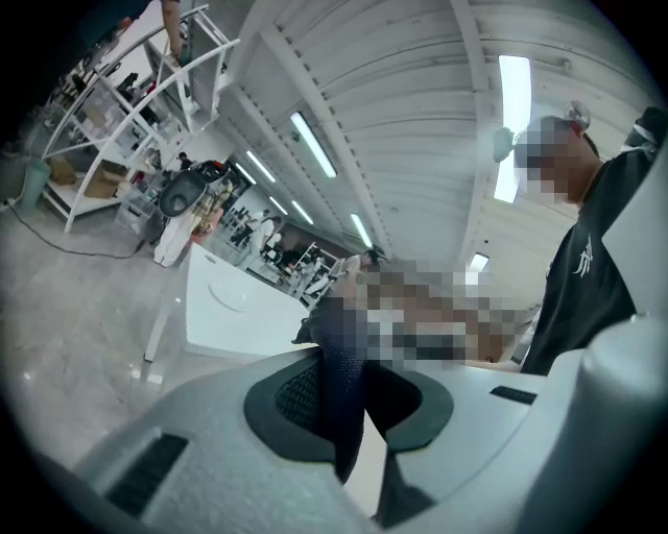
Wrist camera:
[request] Given the surface at (381, 207) and the plate at (232, 294), return the one closer to the camera.
[reply] The plate at (232, 294)
[request] Where along the depth axis is the surface at (414, 258), counting from the camera?
[reply] 4.21m
[request] The surface at (246, 304) vs the surface at (436, 219), which is nearer the lens?
[reply] The surface at (246, 304)
[request] What is the distance between the camera and the surface at (276, 131)?
[reply] 3.06m
[request] Judging from the image, how far is the surface at (436, 219) from the plate at (232, 294)?
[reply] 3.06m
